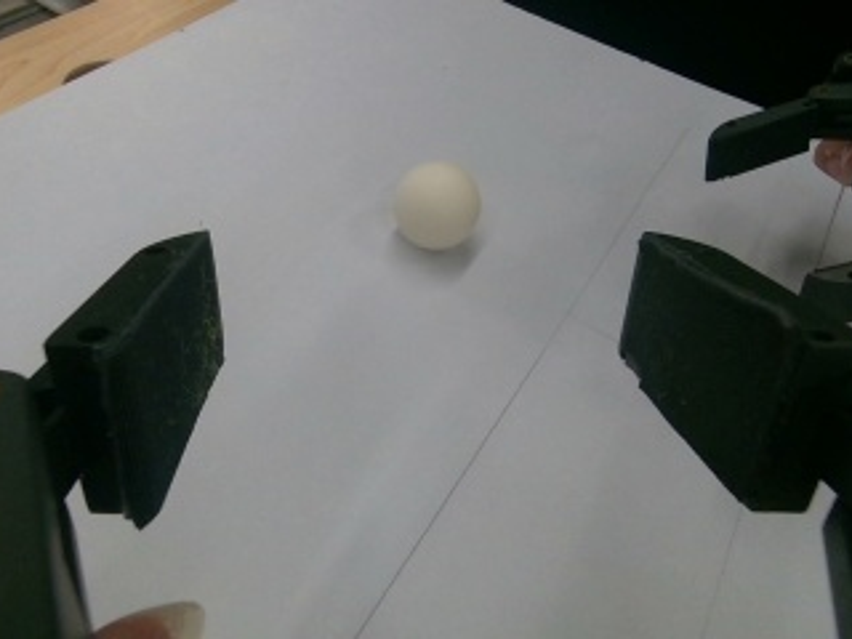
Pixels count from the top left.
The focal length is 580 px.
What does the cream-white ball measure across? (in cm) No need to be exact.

4 cm.

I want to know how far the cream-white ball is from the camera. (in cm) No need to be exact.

25 cm.

